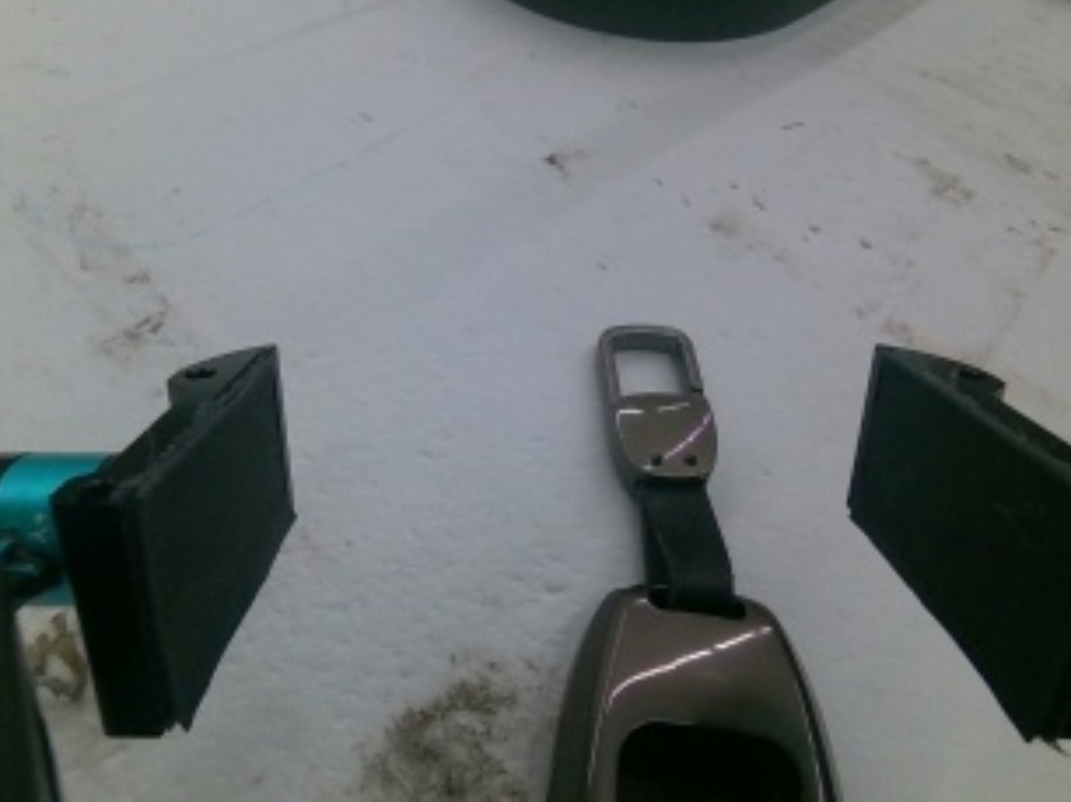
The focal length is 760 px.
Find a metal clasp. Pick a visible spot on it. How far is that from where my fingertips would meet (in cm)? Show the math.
Where the fingertips would meet: at (569, 432), depth ≈ 11.4 cm
Metal clasp: at (659, 425), depth ≈ 15.8 cm
Ahead = object depth - fingertip depth = 15.8 - 11.4 = 4.4 cm
Right of the fingertips ≈ 2.3 cm
Down from the fingertips ≈ 0.2 cm
Straight-line distance = sqrt(ahead^2 + right^2 + down^2) = sqrt(4.4^2 + 2.3^2 + 0.2^2) = 5.0 cm
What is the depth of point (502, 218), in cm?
20.4
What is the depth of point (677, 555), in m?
0.13
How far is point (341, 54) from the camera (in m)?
0.25
